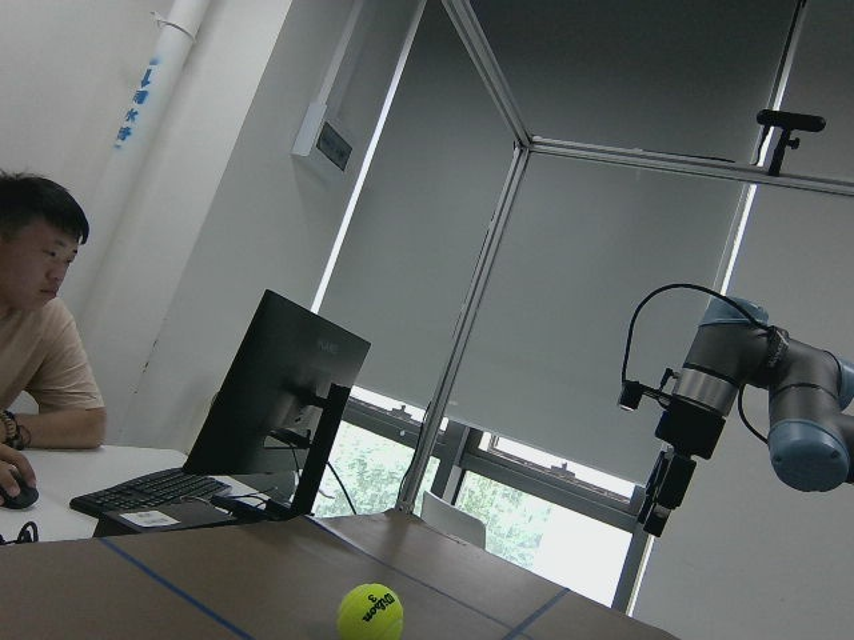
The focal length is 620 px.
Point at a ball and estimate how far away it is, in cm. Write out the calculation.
Pixel: (371, 610)
Endpoints: (339, 611), (402, 611)
Apparent span = 402 - 339 = 63 px
True span ≈ 6.5 cm
Depth = focal length * true span / apparent span = 620 * 6.5 / 63 = 64.0 cm
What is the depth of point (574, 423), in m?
2.504
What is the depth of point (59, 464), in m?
1.225
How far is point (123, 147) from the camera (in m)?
2.304
